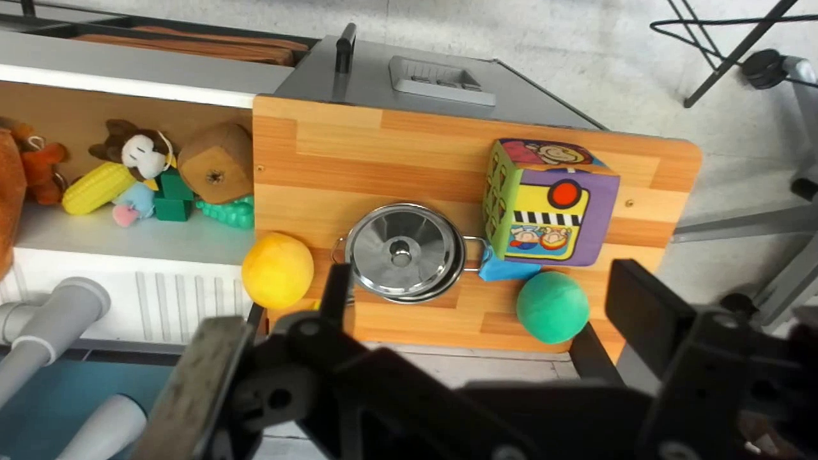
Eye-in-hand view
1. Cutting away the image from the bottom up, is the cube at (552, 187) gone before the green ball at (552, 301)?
no
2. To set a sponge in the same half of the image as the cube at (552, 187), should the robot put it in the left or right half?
right
